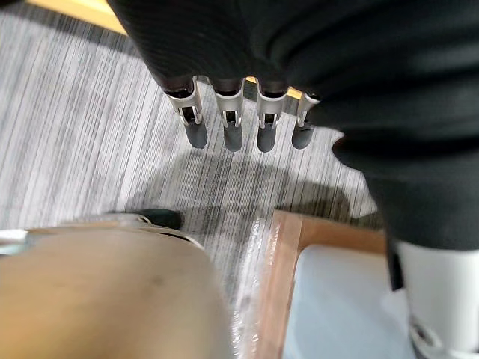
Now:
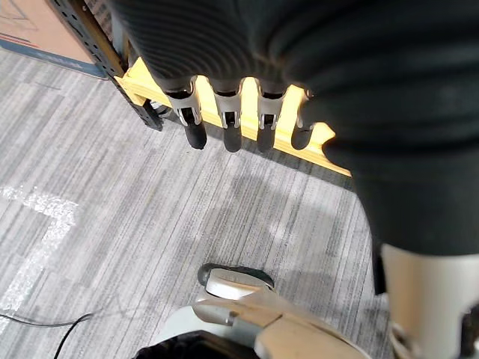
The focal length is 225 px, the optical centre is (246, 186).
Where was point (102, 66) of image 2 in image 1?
out of view
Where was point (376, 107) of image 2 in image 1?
on the gripper
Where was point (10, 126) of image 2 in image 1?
out of view
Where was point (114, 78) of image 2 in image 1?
out of view
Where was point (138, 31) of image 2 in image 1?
on the gripper
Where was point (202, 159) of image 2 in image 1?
[8, 58]
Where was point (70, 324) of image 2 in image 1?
out of view
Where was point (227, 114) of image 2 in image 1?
on the gripper
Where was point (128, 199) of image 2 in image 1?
out of view
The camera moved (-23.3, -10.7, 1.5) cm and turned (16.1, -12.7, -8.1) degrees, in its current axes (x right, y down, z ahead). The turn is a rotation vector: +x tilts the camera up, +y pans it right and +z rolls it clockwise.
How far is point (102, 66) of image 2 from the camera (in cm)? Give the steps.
In image 1: out of view, so can't triangulate
Depth ≈ 45.7 cm
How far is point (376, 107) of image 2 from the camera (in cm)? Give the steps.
In image 1: it moves with the camera, so can't triangulate
Depth ≈ 4.8 cm
